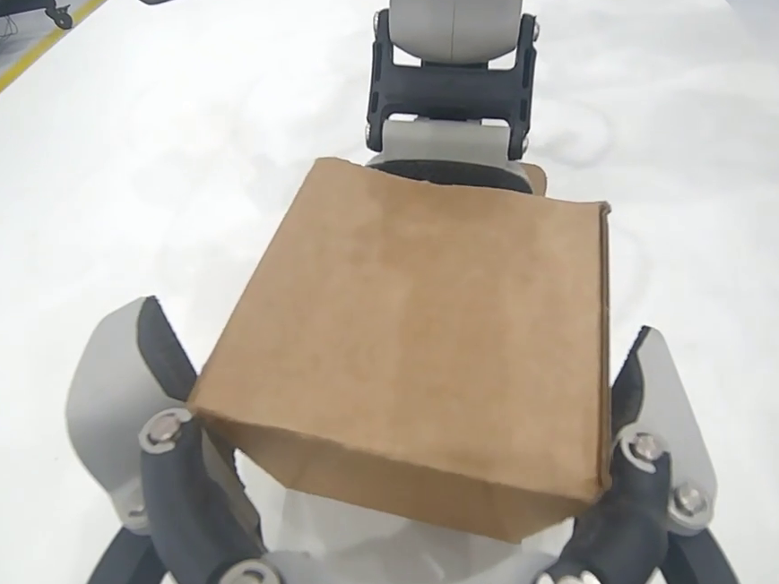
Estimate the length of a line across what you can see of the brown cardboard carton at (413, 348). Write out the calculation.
Actual size ≈ 8.2 cm
Endpoints: (230, 317), (606, 381)
Apparent size = √((606 − 230)² + (381 − 317)²) = 381 px
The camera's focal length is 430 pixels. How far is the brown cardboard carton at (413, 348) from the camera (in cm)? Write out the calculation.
Depth = focal length × actual size / apparent size = 430 × 8.2 / 381 = 9.3 cm
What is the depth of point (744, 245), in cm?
21.3
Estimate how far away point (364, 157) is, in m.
0.25
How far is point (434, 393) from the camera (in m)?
0.09
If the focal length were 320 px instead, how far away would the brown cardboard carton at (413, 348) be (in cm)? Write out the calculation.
Depth = focal length × actual size / apparent size = 320 × 8.2 / 381 = 6.9 cm
